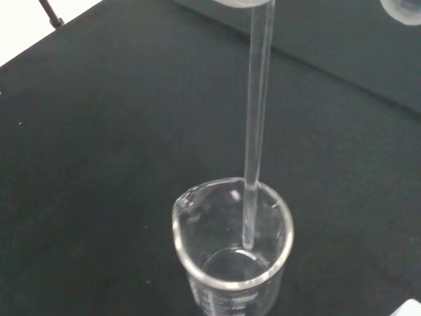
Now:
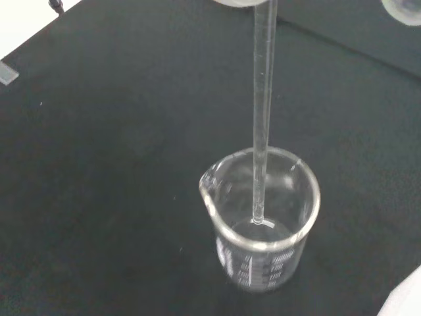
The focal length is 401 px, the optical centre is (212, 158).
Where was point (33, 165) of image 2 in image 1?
[6, 186]
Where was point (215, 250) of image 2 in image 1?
[187, 280]
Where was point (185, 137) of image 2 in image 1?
[164, 161]
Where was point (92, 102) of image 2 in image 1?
[73, 123]
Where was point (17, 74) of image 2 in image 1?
[0, 92]
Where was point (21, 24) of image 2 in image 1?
[19, 42]
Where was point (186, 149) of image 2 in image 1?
[164, 174]
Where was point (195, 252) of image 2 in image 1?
[165, 284]
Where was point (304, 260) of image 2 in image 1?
[278, 296]
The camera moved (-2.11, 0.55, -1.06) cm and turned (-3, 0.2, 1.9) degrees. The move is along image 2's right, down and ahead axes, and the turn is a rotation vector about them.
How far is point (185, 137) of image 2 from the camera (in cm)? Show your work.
Same point in image 1: (164, 161)
Lens distortion: small
With the camera's turn undone = (164, 161) rotated by (3, -0.2, -1.9) degrees = (162, 142)
Shift in x = 162 - 185 = -23 px
Pixels from centre = 162 - 212 = -50 px
Depth = (focal length * move right - pixels from centre * move ahead) / shift = (401 * (-2.11) - (-50) * (-1.06)) / (-23) = (-846.11 - 53) / (-23) = -899.11 / (-23) = 39.1 cm
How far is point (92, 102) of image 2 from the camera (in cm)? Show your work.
Same point in image 1: (73, 123)
Lens distortion: small
With the camera's turn undone = (73, 123) rotated by (3, -0.2, -1.9) degrees = (69, 106)
Shift in x = 69 - 92 = -23 px
Pixels from centre = 69 - 212 = -143 px
Depth = (focal length * move right - pixels from centre * move ahead) / shift = (401 * (-2.11) - (-143) * (-1.06)) / (-23) = (-846.11 - 151.58) / (-23) = -997.69 / (-23) = 43.4 cm
